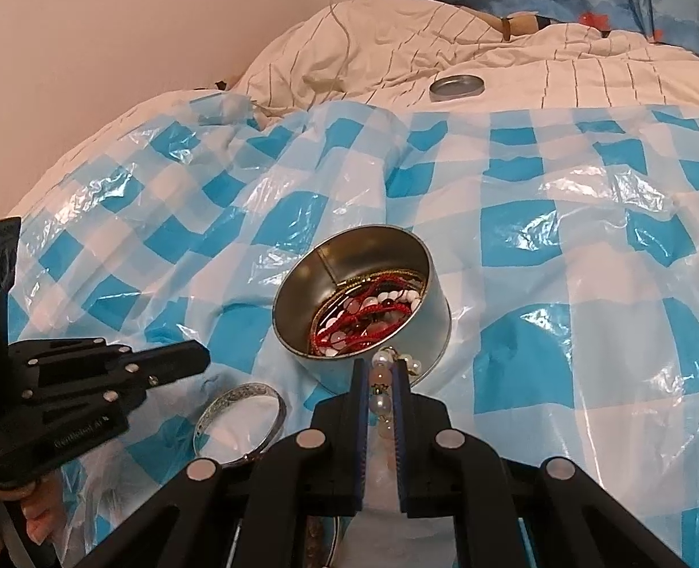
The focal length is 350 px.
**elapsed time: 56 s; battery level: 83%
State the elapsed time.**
56 s

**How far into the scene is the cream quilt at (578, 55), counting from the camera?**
49.5 cm

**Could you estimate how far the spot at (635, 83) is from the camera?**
37.1 cm

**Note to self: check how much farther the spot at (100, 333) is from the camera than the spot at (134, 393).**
16.7 cm

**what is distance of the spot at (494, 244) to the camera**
22.2 cm

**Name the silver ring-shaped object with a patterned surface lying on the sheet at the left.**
It is a silver bangle.

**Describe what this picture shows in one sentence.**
A black gripper holds a beaded piece of jewellery by an open metal tin of jewellery, on a blue and white checked plastic sheet with striped cream fabric behind it.

